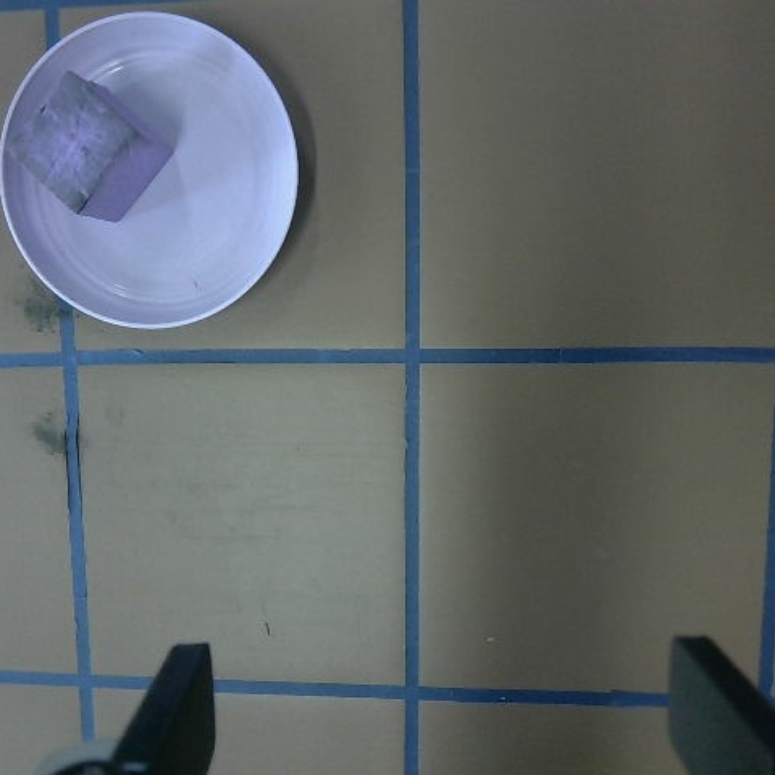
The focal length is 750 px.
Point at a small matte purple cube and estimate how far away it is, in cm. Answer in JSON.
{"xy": [87, 146], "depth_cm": 44.4}
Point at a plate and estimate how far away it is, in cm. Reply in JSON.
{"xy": [205, 230], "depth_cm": 50.3}
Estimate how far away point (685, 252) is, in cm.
48.1
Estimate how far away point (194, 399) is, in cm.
51.9
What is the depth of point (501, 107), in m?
0.481
